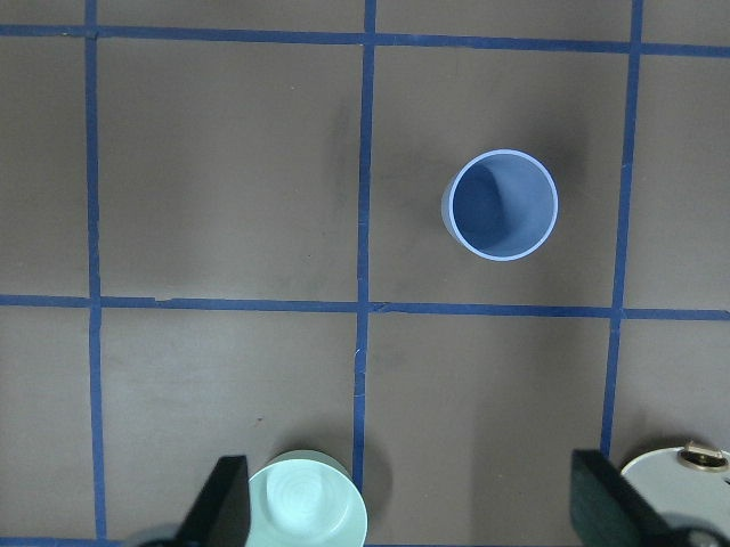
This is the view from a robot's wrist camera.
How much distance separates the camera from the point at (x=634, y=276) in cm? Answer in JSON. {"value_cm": 49.1}
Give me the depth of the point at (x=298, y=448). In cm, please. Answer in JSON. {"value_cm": 50.3}
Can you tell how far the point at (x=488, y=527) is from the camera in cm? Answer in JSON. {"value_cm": 51.6}
